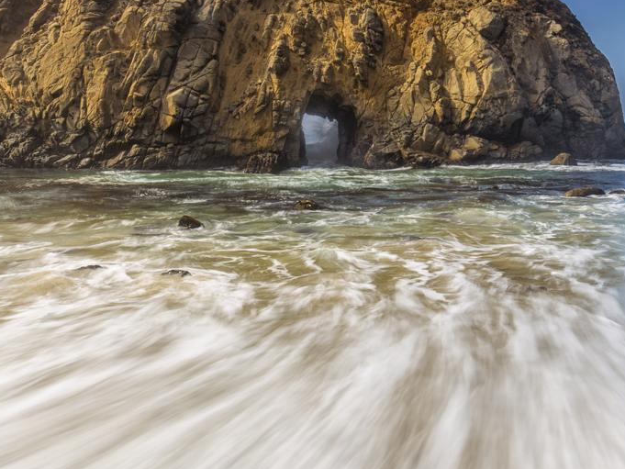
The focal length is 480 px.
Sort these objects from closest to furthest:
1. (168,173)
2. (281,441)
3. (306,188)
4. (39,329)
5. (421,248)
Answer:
(281,441) → (39,329) → (421,248) → (306,188) → (168,173)

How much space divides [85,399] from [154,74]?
22.0 meters

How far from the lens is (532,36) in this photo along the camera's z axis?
24869mm

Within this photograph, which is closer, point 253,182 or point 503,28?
point 253,182

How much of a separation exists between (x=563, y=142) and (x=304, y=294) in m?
26.6

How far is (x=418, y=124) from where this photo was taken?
24.5 m

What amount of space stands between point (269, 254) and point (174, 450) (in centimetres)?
418

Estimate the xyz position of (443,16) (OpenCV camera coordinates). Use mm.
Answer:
(7708, -12695, 25425)

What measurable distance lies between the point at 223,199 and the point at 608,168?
1944 centimetres

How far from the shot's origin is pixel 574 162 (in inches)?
955

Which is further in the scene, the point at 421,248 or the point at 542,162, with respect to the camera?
the point at 542,162

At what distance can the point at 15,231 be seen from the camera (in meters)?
9.08

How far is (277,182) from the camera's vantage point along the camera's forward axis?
1857cm

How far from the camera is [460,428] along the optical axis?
2.64 m

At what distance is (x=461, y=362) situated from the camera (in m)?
3.37

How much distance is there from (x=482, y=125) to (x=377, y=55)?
6.88 m

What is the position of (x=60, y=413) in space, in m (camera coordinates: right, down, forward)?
(-1.37, 0.99, 3.34)

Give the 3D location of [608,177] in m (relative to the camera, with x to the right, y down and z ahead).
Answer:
(12.49, -2.35, 17.82)

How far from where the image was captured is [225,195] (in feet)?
46.7

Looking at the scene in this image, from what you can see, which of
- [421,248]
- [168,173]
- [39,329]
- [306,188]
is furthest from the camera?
[168,173]

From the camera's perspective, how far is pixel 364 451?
2.61m

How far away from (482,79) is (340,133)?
9353 millimetres

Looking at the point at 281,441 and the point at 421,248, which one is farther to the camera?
the point at 421,248
